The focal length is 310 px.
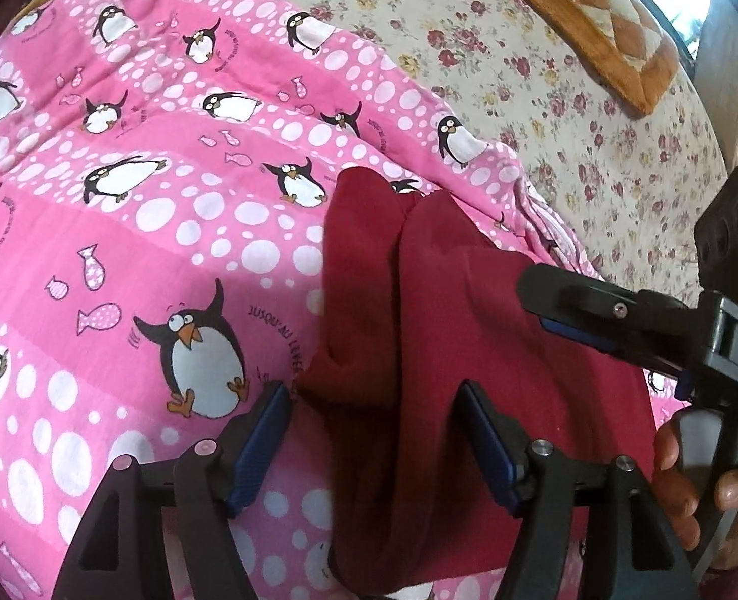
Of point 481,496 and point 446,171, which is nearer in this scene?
point 481,496

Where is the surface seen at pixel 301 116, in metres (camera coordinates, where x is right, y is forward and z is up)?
(-0.062, 0.242, 0.167)

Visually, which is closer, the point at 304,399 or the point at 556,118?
the point at 304,399

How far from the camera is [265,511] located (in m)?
0.085

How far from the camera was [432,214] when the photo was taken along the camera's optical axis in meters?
0.186

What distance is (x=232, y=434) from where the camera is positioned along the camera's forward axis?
0.260 feet

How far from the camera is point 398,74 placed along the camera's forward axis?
0.768 ft

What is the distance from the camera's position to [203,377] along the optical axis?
0.332 ft

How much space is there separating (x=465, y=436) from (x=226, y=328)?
3.98 inches

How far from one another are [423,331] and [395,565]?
87 mm

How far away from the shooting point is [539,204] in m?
0.309

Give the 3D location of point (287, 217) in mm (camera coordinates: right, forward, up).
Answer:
(-48, 173, 48)

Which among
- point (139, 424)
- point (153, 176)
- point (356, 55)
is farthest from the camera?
point (356, 55)

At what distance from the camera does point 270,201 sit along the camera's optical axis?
175 millimetres

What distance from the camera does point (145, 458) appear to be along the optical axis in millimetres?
74

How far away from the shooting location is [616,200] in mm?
348

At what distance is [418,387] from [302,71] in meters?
0.293

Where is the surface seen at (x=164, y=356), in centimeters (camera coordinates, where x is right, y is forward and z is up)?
(-7.7, 9.7, -2.1)

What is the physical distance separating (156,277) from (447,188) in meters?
0.270

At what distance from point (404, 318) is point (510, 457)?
0.218 ft

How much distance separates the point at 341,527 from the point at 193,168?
0.197 m

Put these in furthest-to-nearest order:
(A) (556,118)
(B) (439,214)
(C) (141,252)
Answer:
(A) (556,118) > (B) (439,214) > (C) (141,252)
